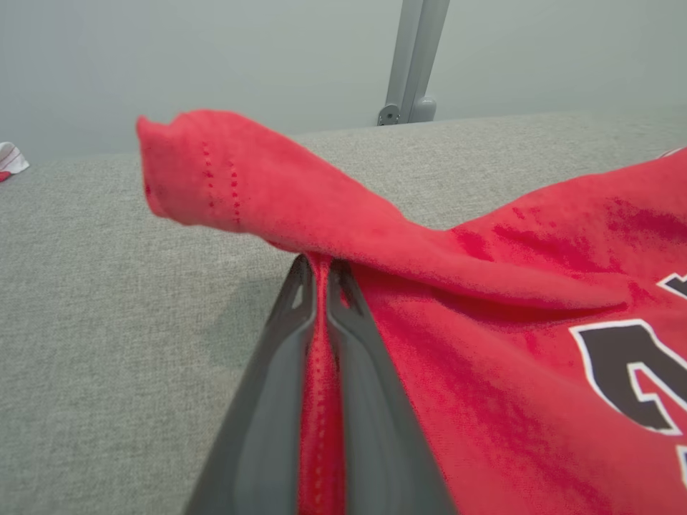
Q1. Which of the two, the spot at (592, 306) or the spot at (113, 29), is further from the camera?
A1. spot at (113, 29)

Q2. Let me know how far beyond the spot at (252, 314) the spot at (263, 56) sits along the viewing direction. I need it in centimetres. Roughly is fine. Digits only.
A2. 31

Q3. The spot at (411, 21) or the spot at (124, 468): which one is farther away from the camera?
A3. spot at (411, 21)

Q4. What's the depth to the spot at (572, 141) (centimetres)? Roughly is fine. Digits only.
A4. 29

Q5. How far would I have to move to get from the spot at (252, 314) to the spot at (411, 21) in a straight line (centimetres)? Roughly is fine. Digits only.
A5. 52

